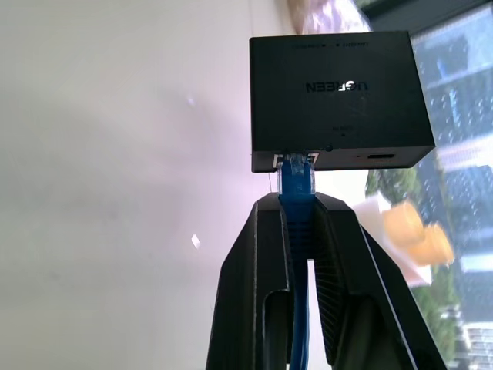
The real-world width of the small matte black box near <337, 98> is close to 55 millimetres.
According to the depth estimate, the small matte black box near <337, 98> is 98 millimetres from the camera.
